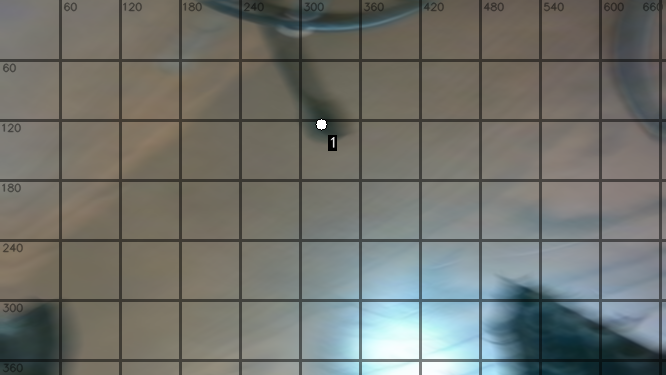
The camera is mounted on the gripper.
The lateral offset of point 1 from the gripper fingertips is 33 mm to the right.
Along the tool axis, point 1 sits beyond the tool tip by 220 mm.
